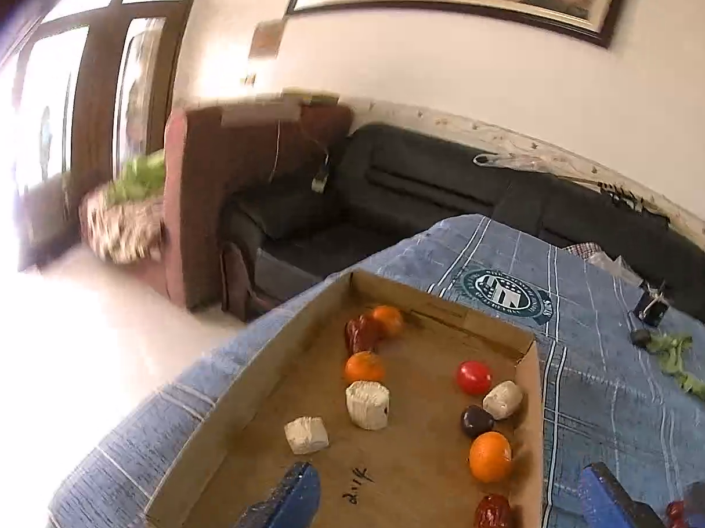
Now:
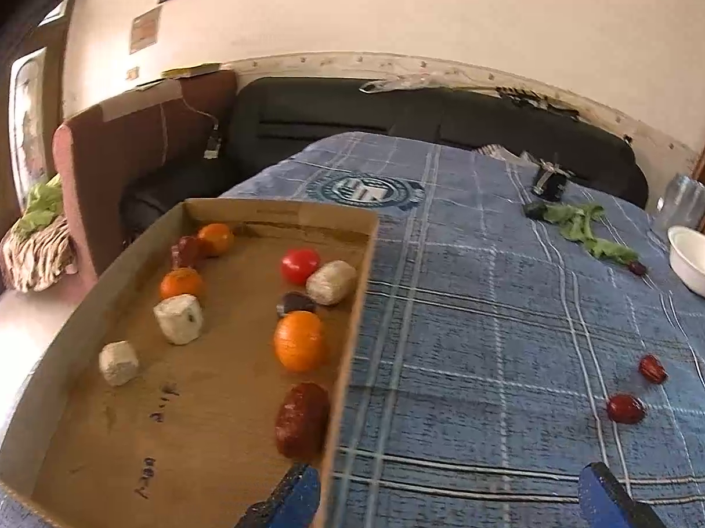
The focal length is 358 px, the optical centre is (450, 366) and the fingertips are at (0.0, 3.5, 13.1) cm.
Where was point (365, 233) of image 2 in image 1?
[522, 352]
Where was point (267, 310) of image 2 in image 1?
[446, 413]
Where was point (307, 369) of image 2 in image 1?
[495, 482]
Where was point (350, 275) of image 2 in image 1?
[520, 397]
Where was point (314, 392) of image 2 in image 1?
[507, 505]
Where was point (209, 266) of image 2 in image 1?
[380, 349]
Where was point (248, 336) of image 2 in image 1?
[430, 434]
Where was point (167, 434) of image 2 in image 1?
[361, 517]
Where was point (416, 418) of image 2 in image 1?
out of view
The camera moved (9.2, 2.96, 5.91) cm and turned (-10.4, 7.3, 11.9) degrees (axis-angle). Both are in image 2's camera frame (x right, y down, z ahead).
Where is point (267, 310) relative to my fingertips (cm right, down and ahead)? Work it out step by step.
Same point in image 1: (446, 413)
Lens distortion: too large to triangulate
Depth ≈ 22.8 cm
Right of the camera ≈ -12.9 cm
Down from the camera ≈ -4.0 cm
Offset = (right, down, depth) − fingertips = (-12.9, -4.0, 22.8) − (0.0, 3.5, 13.1) = (-12.9, -7.5, 9.7) cm
Between the fingers? no
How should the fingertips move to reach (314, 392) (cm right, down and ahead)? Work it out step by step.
Same point in image 1: (507, 505)
Lens distortion: too large to triangulate
Depth ≈ 17.5 cm
Right of the camera ≈ -7.0 cm
Down from the camera ≈ 1.3 cm
Offset = (right, down, depth) − fingertips = (-7.0, 1.3, 17.5) − (0.0, 3.5, 13.1) = (-7.0, -2.2, 4.4) cm
Between the fingers? no
